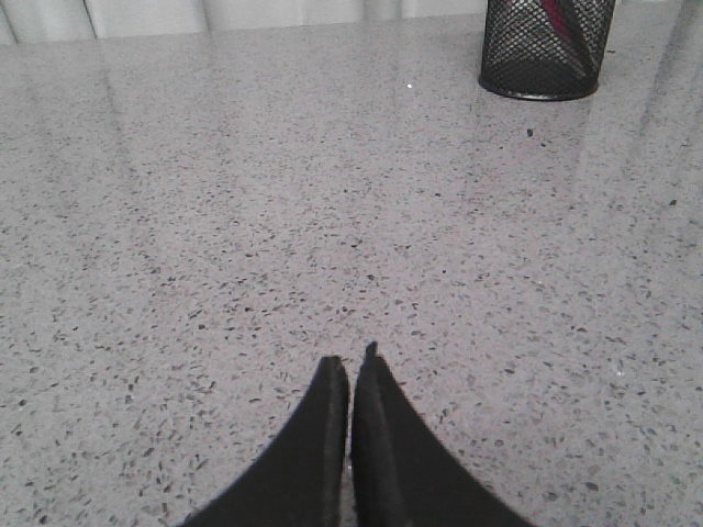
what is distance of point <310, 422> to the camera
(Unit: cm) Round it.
8 centimeters, roughly.
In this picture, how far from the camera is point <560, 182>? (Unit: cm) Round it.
I'd estimate 27 centimeters.
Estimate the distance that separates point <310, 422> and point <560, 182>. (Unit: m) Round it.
It comes to 0.23 meters.
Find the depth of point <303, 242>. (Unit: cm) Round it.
24 centimeters from the camera.
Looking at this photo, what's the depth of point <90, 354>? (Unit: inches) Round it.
I'd estimate 7 inches.
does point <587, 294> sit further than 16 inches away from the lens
nope
